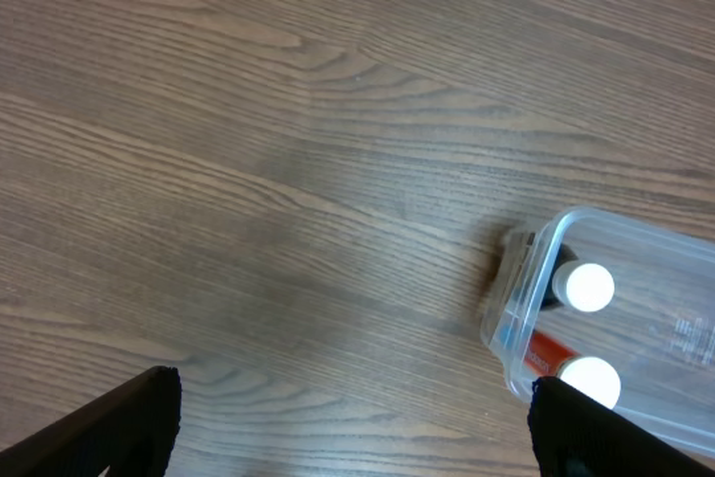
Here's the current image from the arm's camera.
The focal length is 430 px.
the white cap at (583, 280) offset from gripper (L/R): Right by 14 cm
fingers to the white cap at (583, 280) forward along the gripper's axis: 15 cm
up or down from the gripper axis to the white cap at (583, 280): Down
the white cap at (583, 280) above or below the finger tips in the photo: Above
